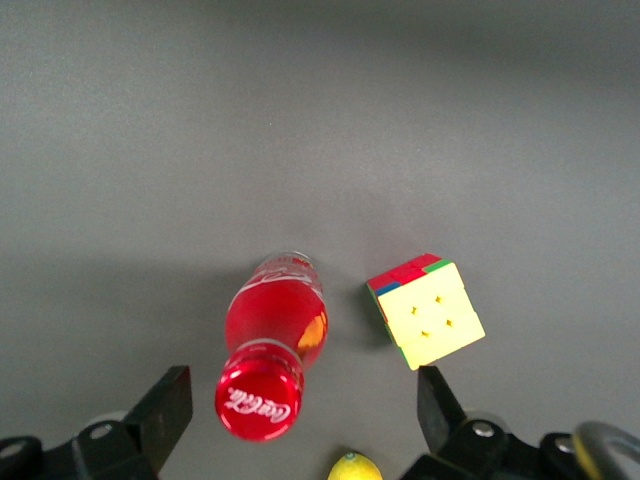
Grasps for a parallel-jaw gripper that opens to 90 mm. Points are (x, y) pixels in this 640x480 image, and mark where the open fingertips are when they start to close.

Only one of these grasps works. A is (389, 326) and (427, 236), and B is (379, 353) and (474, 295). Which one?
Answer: B

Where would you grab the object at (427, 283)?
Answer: [[369, 328], [465, 283]]

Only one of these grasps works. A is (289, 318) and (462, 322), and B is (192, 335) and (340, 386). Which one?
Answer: B

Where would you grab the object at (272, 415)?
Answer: [[206, 335], [333, 359]]

